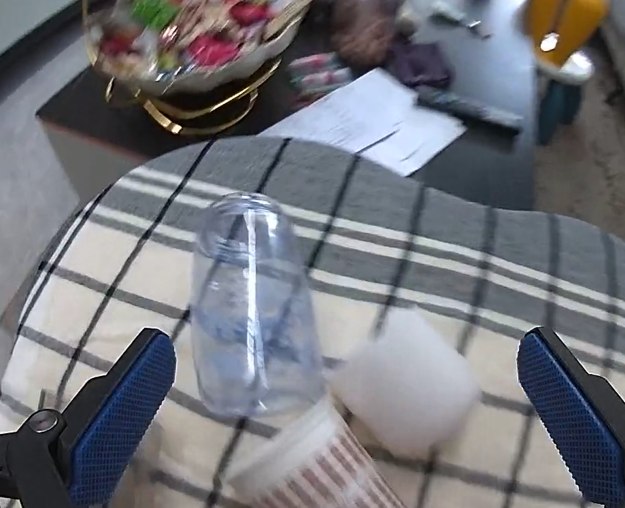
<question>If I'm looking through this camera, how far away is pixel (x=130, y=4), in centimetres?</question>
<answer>44.8 cm.</answer>
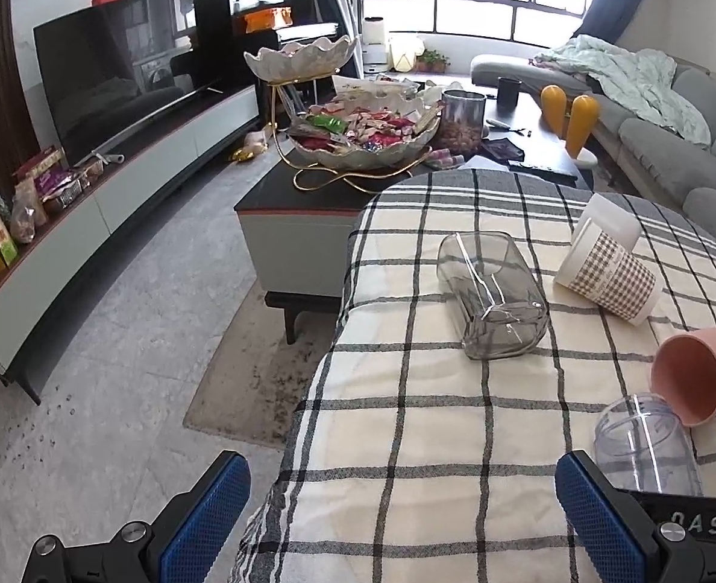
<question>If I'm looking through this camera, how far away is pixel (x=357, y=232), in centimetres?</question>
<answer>40.0 cm.</answer>
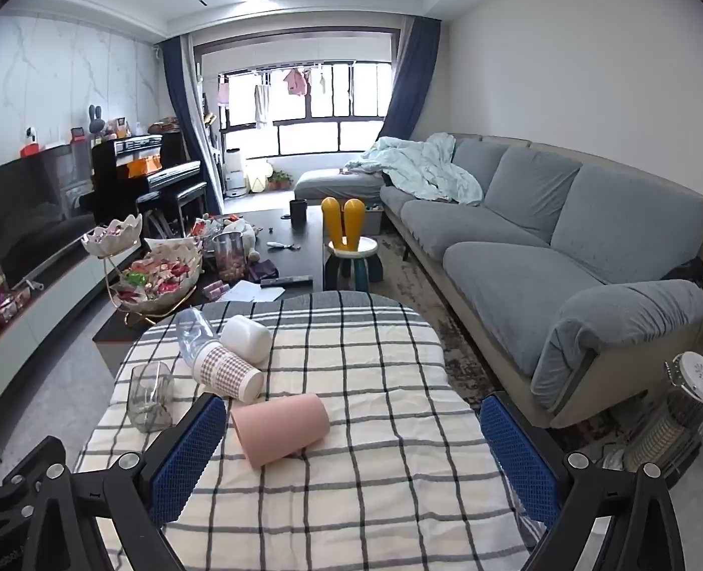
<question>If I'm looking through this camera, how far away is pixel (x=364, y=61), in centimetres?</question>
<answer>357.0 cm.</answer>
